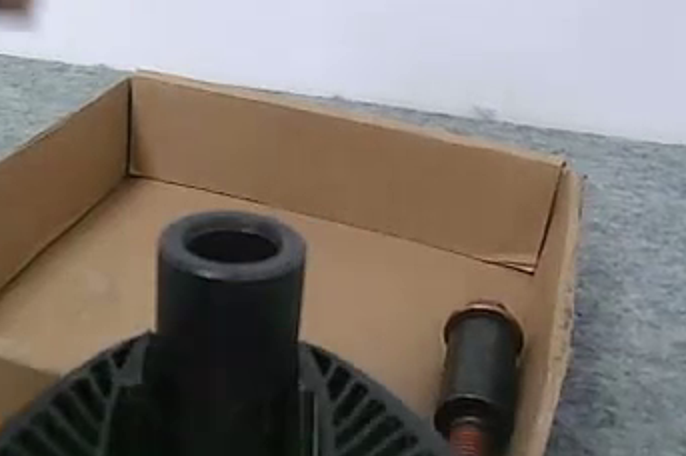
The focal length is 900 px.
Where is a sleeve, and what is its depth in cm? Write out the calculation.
Location: (229, 345)
Endpoints: (149, 357), (299, 364)
Span in the image = √((299 − 149)² + (364 − 357)²) = 150 px
True span ≈ 1.9 cm
Depth = focal length × true span ÷ span in the image = 900 × 1.9 ÷ 150 = 11.4 cm
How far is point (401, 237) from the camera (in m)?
0.304
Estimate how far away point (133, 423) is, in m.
0.110
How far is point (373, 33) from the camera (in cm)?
41.8
